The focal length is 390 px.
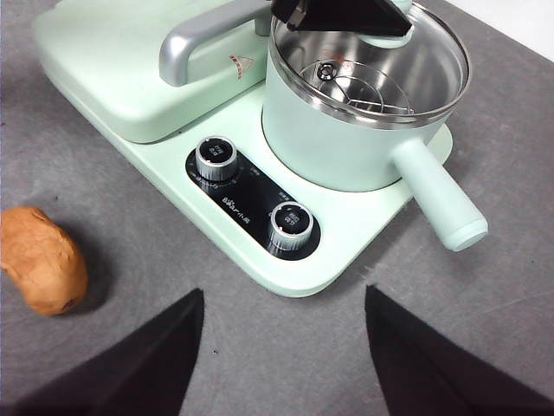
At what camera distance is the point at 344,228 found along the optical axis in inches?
12.60

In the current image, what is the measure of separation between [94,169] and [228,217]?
0.532ft

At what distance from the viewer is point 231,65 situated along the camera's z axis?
1.164 ft

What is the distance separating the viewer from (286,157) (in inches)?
13.18

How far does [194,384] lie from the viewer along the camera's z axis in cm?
29.4

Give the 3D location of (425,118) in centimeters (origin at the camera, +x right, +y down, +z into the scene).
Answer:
(9.9, -6.2, 27.3)

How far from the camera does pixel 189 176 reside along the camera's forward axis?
322 millimetres

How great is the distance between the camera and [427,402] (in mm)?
80

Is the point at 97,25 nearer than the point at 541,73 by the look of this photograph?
Yes

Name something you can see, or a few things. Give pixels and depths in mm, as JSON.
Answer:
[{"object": "potato", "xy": [39, 260], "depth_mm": 280}, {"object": "grey felt-like tabletop", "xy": [519, 287], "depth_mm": 379}]

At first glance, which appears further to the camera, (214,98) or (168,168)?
(214,98)

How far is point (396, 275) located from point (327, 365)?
10.8 centimetres

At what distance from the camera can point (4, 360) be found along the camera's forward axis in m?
0.283

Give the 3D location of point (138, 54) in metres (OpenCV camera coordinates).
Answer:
(-0.128, -0.134, 0.343)

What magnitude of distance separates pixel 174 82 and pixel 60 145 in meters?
0.152

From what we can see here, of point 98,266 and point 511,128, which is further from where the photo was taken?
point 511,128

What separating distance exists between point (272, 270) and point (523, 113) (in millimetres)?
435

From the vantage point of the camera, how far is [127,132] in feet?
1.061
